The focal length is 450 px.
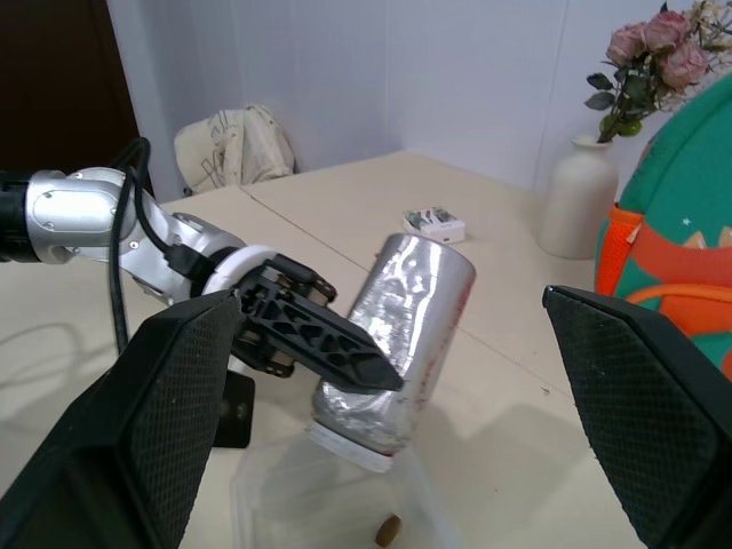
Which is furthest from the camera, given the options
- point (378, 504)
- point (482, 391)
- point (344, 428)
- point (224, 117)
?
point (224, 117)

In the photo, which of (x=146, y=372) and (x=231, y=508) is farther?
(x=231, y=508)

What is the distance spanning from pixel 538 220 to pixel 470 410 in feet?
1.320

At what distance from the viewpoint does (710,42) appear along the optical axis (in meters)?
0.436

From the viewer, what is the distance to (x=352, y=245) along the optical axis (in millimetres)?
592

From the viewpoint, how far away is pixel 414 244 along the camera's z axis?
23.4 cm

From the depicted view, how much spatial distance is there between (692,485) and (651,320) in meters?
0.026

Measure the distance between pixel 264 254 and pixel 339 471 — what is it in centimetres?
15.2

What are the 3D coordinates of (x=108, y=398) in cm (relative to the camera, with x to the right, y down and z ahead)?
(-3.3, 1.7, 6.0)

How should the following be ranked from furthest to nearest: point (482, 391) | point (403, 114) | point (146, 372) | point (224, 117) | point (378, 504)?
1. point (224, 117)
2. point (403, 114)
3. point (482, 391)
4. point (378, 504)
5. point (146, 372)

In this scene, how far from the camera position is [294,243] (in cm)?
59.5

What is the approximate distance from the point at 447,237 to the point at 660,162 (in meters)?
0.269

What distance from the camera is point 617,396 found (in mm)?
76

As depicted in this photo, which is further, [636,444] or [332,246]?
[332,246]

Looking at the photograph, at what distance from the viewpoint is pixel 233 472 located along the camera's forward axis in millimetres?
297

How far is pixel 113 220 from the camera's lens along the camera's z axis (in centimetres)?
26.0

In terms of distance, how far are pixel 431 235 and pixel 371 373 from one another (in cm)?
38.9

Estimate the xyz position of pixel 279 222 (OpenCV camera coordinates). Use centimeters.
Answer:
(-11.2, -7.0, 65.6)

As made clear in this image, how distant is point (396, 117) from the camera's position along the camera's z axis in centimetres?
96.2

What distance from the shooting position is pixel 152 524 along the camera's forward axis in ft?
0.201

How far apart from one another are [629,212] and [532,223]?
0.274 meters

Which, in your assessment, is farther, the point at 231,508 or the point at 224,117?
the point at 224,117

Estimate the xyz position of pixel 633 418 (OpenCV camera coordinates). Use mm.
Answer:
(44, 24, 71)
